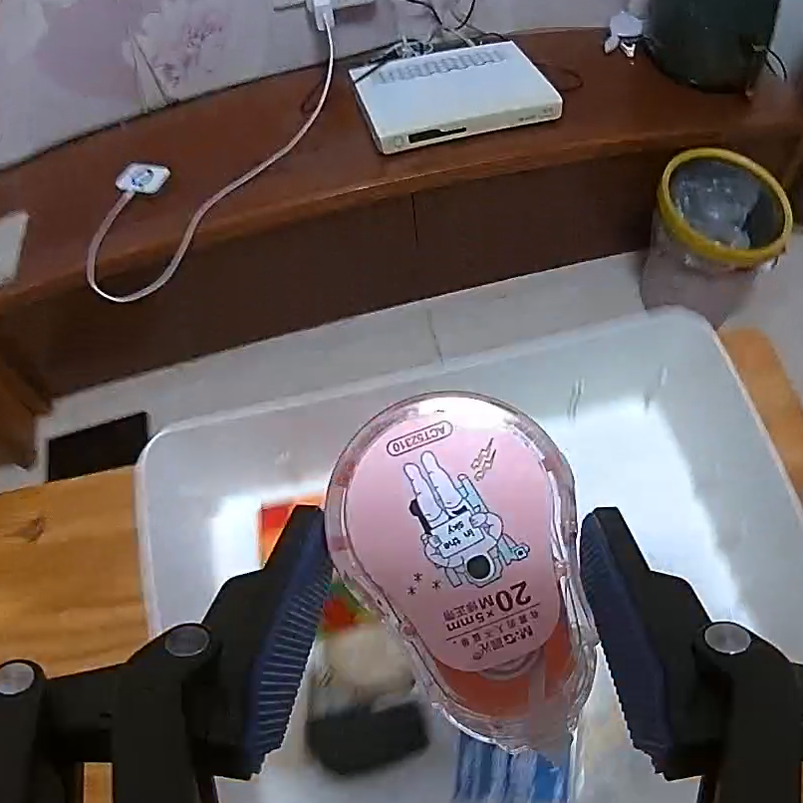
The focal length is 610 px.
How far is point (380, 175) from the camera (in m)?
0.868
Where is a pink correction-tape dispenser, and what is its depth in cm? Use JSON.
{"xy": [452, 506], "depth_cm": 10.1}
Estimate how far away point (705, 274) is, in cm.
96.5
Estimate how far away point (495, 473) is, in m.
0.102
